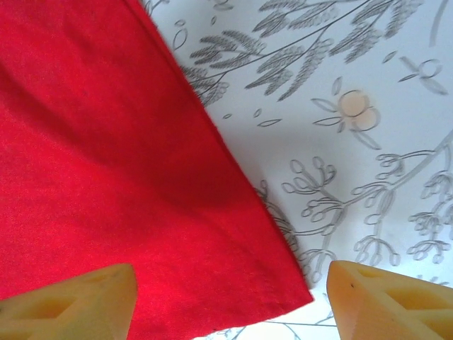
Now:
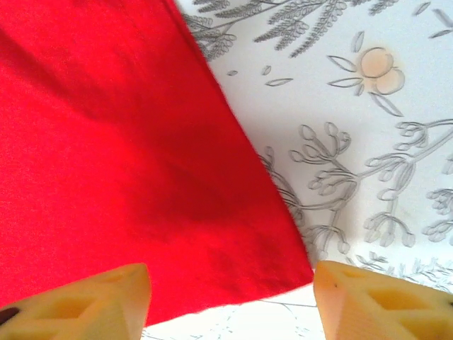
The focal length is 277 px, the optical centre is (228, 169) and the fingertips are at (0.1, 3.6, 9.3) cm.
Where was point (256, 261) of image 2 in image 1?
[257, 285]
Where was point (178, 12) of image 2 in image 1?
[176, 65]
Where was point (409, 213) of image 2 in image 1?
[393, 235]
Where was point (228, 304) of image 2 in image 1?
[233, 326]
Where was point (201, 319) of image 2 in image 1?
out of view
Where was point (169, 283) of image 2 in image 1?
[177, 308]
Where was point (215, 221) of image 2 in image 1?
[217, 249]
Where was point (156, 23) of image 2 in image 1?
[157, 75]
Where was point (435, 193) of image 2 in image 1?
[415, 216]
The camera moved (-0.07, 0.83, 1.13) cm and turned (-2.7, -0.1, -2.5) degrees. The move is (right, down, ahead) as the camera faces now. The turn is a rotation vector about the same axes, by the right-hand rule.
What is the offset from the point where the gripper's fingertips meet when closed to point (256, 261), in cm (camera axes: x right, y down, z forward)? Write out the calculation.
In image 1: (257, 285)
Lens distortion: small
With the camera's turn undone = (257, 285) rotated by (2.7, 0.1, 2.5) degrees = (252, 271)
Parallax in y = 271 - 261 = 10 px
Pixels from centre = 271 - 169 = 102 px
Depth = (focal length · move down - pixels from centre · move ahead) / parallax = (277 · 0.83 - 102 · 1.13) / 10 = (229.91 - 115.26) / 10 = 114.65 / 10 = 11.5 cm
Right of the camera = (x - centre x) · depth / focal length = (256 - 228) · 11.5 / 277 = 1.2 cm
Down from the camera = (y - centre y) · depth / focal length = (261 - 169) · 11.5 / 277 = 3.8 cm
Offset = (right, down, depth) - fingertips = (1.2, 3.8, 11.5) - (0.1, 3.6, 9.3) = (1.1, 0.2, 2.2) cm
If I closed now, would that point be between the fingertips? no
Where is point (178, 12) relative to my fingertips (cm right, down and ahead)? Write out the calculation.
In image 1: (176, 65)
Lens distortion: small
With the camera's turn undone = (176, 65) rotated by (2.7, 0.1, 2.5) degrees = (180, 48)
Parallax in y = 48 - 12 = 36 px
Pixels from centre = 48 - 169 = -121 px
Depth = (focal length · move down - pixels from centre · move ahead) / parallax = (277 · 0.83 - (-121) · 1.13) / 36 = (229.91 - (-136.73)) / 36 = 366.64 / 36 = 10.2 cm
Right of the camera = (x - centre x) · depth / focal length = (178 - 228) · 10.2 / 277 = -1.8 cm
Down from the camera = (y - centre y) · depth / focal length = (12 - 169) · 10.2 / 277 = -5.8 cm
Offset = (right, down, depth) - fingertips = (-1.8, -5.8, 10.2) - (0.1, 3.6, 9.3) = (-1.9, -9.4, 0.9) cm
If I closed now, would that point be between the fingertips? no
